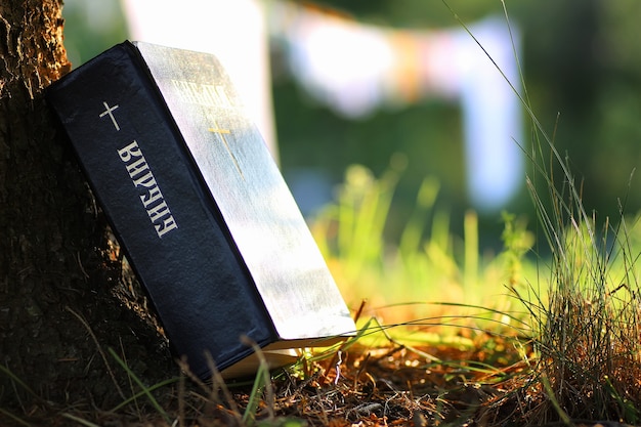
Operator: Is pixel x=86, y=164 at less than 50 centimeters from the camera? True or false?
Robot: False.
